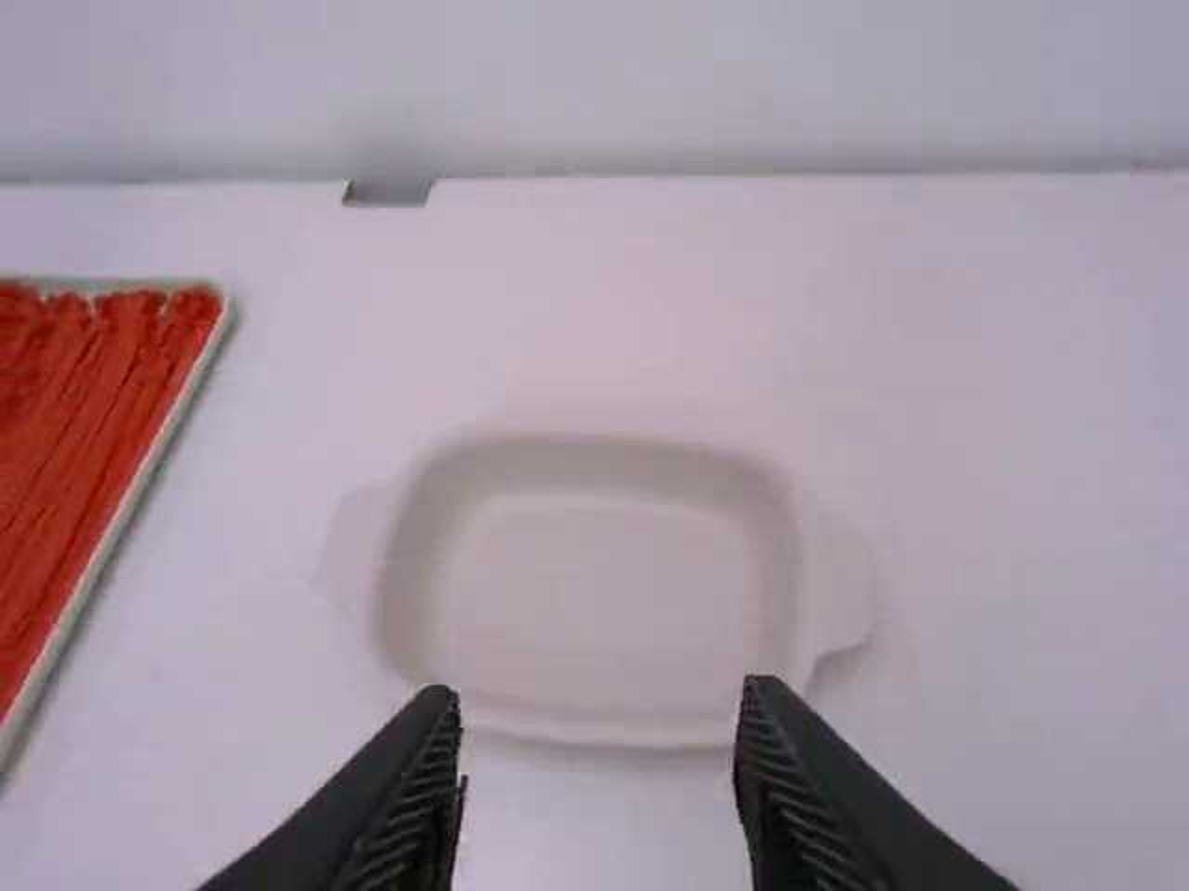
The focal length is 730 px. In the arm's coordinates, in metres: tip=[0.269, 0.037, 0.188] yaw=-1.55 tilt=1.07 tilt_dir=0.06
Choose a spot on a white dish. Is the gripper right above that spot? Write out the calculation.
White dish: at (597, 585)
Going straight down, the gripper lands at: (649, 880)
Error right in the image ≈ -0.019 m
Error up in the image ≈ 0.122 m
Image right, in the arm's axes = (cos(yaw), sin(yaw)) = (cos(-1.55), sin(-1.55)) = (0.021, -1.000)
Image up, in the arm's axes = (-sin(yaw), cos(yaw)) = (1.000, 0.021)
Move = error right · image right + error up · image up = -0.019 · (0.021, -1.000) + 0.122 · (1.000, 0.021) = (0.122, 0.022) m
Goal = tip + move = (0.269, 0.037) + (0.122, 0.022) = (0.391, 0.059) m
Length of the move = √(0.122² + 0.022²) = 0.124 m
Lined up (within 0.02 m)? 0.124 ≥ 0.02, so no
